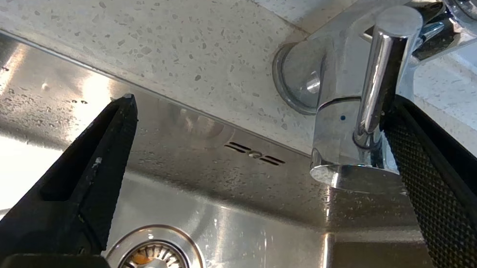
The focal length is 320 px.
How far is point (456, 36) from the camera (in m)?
0.134
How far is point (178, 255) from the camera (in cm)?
37.6
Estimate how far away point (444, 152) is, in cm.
8.8
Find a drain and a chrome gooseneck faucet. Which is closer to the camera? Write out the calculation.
Drain: at (154, 257), depth ≈ 36.6 cm
Chrome gooseneck faucet: at (431, 15), depth ≈ 12.9 cm
Compare the depths: 12.9 < 36.6
Closer: chrome gooseneck faucet
